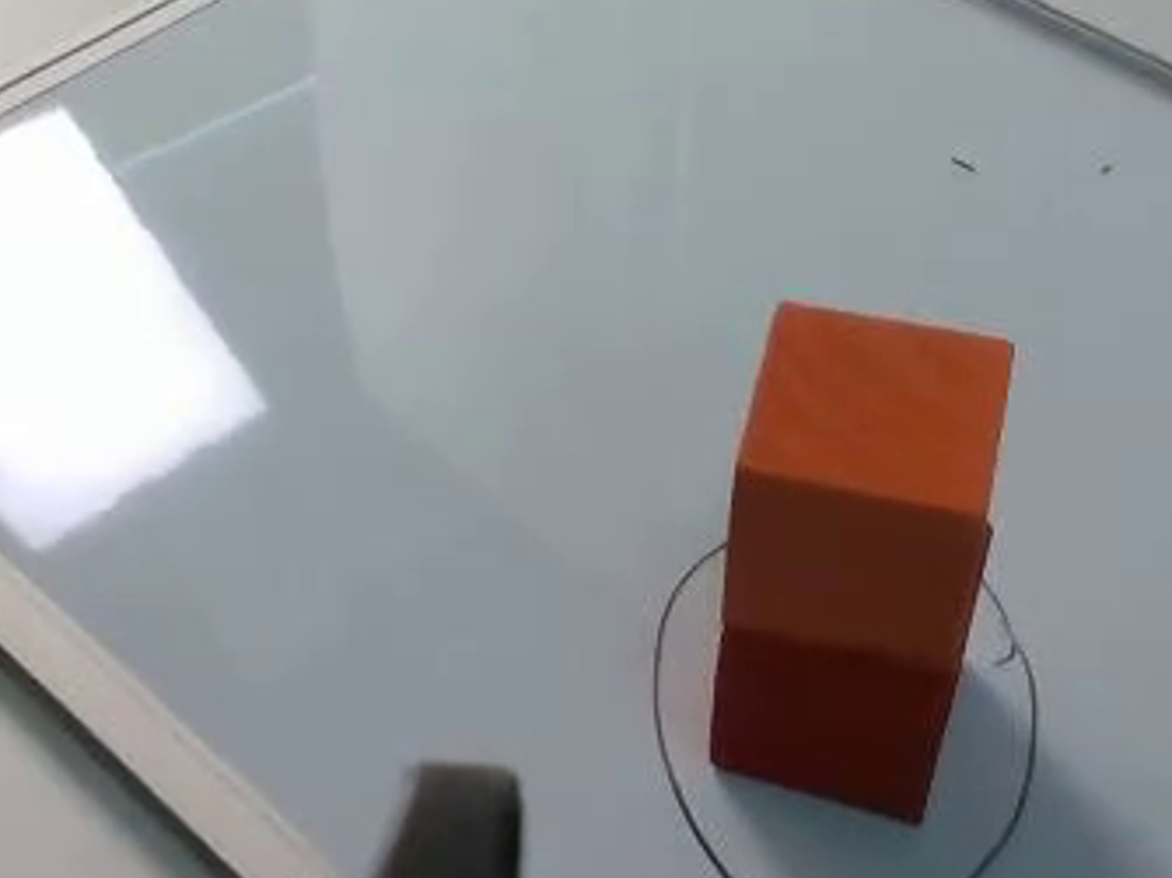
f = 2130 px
Between the solid orange cube located at (872,435) and the whiteboard located at (288,358), which is further from where the shot was taken? -> the whiteboard
The solid orange cube located at (872,435) — how long is it? Give it in cm. A rough figure will do. -> 7 centimeters
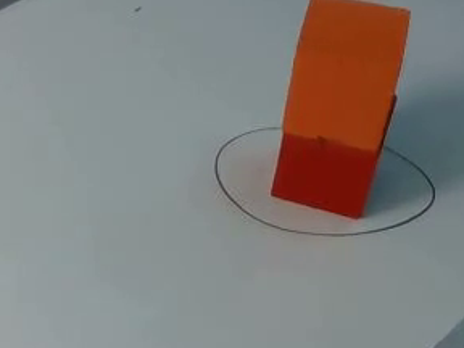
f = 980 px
Between the circle located at (403,192) and the solid orange cube located at (350,50), which is further from where the shot was taken? -> the circle
